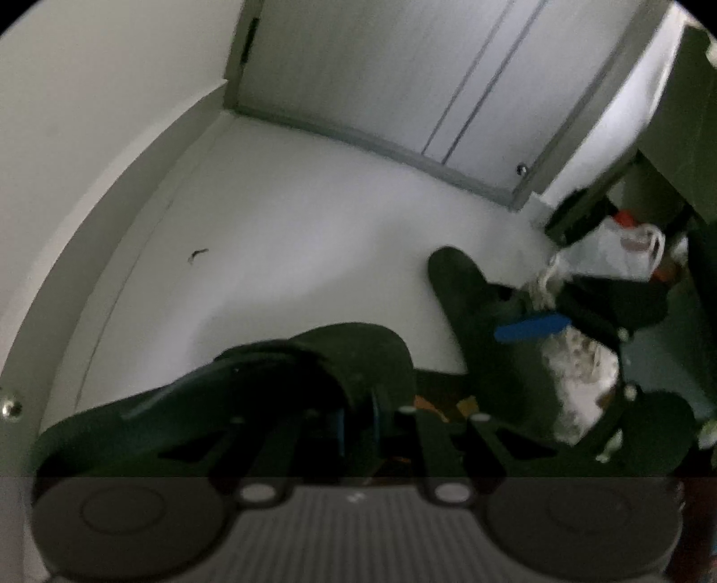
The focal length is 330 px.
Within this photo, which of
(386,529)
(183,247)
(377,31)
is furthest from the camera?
(377,31)

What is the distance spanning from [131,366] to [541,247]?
84.9cm

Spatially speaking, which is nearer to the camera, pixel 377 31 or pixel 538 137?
pixel 377 31

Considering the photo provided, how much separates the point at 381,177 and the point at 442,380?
1.344 ft

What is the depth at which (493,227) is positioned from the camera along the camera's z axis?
0.663 m

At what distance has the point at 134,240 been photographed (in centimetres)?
32.4

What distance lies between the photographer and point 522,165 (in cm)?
67.6

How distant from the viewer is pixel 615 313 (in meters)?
0.163

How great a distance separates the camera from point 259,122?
1.892 feet

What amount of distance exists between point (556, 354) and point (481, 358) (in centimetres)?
13.3

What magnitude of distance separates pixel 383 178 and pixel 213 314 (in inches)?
17.07

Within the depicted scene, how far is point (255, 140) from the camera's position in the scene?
0.532 meters

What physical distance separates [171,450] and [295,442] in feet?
0.115

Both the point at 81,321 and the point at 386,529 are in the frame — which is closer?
the point at 386,529

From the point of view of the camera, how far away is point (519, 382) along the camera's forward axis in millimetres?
329

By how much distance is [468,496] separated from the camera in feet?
0.188

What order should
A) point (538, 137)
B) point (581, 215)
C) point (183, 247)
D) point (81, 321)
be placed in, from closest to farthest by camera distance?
point (81, 321) → point (183, 247) → point (538, 137) → point (581, 215)

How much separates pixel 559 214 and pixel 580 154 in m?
0.186

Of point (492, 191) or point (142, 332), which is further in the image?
point (492, 191)

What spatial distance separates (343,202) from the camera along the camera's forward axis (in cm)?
50.4

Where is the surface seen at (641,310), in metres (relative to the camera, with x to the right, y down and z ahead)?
(0.179, -0.004, 0.150)

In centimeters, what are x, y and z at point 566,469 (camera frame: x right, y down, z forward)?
(5.0, 3.6, 6.1)

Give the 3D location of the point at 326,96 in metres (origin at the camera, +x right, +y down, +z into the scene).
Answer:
(-0.058, -0.445, 0.569)
